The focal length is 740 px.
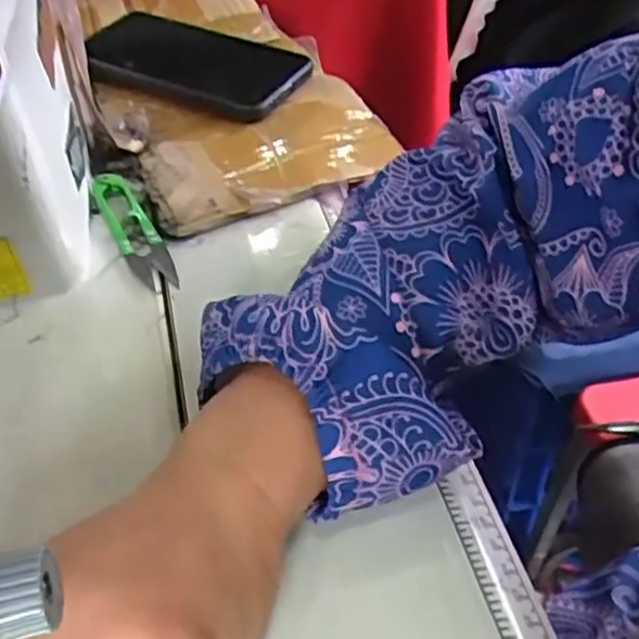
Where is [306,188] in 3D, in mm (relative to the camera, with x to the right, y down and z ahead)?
(-8, -75, 421)

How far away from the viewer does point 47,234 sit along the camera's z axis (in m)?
0.35

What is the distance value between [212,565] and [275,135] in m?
0.31

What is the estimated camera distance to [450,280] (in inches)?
11.93

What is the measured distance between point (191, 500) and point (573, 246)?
17.7 cm

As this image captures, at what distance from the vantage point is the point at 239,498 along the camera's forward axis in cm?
23.8

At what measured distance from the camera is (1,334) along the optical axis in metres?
0.36

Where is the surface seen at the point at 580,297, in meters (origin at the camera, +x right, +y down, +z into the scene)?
(0.105, -0.009, 0.299)

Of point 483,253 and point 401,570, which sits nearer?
point 401,570

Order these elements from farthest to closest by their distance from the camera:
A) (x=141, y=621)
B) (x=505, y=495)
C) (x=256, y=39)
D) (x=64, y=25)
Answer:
1. (x=505, y=495)
2. (x=256, y=39)
3. (x=64, y=25)
4. (x=141, y=621)

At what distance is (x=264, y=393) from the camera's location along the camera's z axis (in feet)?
0.88

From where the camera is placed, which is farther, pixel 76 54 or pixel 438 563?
pixel 76 54

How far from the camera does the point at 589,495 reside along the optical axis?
0.61 meters

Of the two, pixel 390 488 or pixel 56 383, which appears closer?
pixel 390 488

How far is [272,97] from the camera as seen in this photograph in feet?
1.53

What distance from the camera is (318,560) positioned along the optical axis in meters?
0.27

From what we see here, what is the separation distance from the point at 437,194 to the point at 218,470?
152 millimetres

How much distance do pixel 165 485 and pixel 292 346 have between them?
0.07 meters

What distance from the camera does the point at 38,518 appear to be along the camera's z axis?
29.8cm

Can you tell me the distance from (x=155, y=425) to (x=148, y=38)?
324 millimetres

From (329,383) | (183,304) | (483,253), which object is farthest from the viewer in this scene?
(183,304)

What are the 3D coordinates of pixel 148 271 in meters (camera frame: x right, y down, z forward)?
(-0.091, -0.025, 0.387)

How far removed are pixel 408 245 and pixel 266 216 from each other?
128 mm
